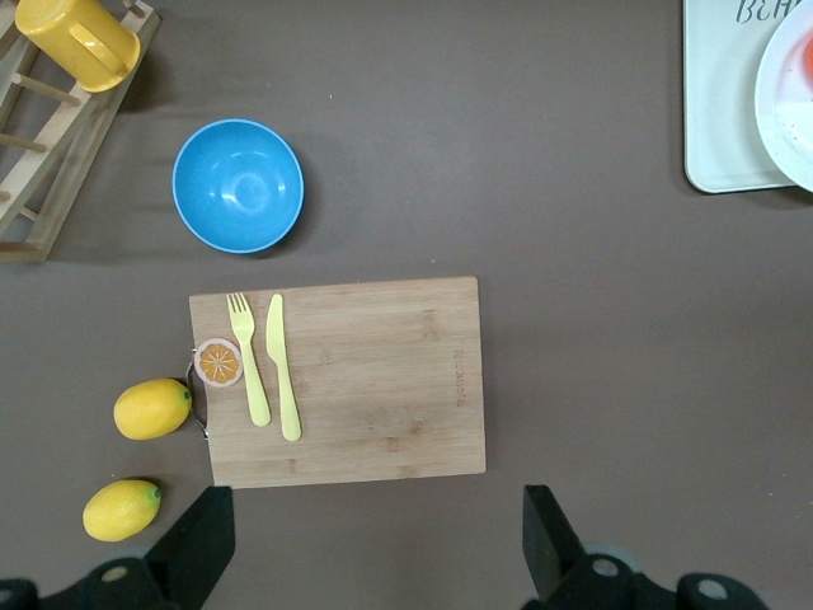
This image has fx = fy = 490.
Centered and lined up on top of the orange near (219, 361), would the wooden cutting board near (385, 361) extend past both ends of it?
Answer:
yes
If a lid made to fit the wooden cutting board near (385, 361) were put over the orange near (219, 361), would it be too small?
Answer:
no
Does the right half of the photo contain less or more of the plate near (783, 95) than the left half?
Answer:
more
